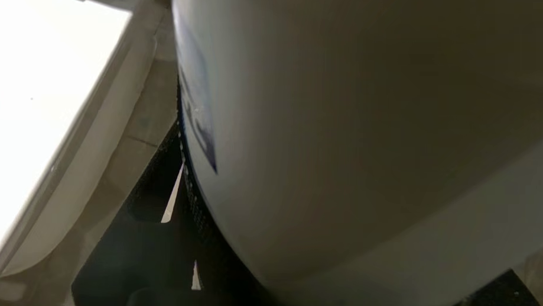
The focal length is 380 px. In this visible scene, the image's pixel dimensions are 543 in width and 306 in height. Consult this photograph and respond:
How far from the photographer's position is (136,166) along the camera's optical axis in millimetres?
741

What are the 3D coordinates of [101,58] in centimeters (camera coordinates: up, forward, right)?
(9.2, 35.7, -16.6)

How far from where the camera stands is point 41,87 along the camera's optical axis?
1.111 feet

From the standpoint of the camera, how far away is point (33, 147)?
13.03 inches

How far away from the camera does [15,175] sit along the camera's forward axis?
323mm

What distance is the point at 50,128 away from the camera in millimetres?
337

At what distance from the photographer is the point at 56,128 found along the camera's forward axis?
33.8 cm

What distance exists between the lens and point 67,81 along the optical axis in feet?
1.13

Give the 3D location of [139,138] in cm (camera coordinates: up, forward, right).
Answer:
(3.1, 75.9, -27.1)

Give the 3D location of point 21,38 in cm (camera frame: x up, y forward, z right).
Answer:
(10.8, 33.9, -23.7)

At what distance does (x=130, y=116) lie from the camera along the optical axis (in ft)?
2.52

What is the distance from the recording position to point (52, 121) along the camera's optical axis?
33.8cm

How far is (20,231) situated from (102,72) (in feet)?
0.53

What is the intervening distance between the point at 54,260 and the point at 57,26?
481 millimetres
